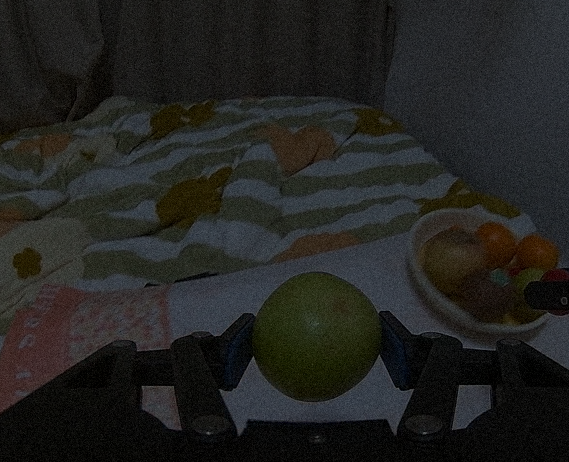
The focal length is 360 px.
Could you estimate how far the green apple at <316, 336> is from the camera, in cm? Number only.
11.6
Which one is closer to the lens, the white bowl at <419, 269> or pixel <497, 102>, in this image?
white bowl at <419, 269>
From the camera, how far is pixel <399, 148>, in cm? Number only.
99.2
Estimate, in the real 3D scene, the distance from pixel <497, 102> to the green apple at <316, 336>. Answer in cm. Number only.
103.4
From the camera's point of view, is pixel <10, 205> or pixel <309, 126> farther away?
pixel <309, 126>
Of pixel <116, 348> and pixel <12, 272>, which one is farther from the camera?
pixel <12, 272>
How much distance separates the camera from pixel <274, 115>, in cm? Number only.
115.1
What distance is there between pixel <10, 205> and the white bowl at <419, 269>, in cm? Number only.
87.1
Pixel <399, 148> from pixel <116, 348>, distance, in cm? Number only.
101.1
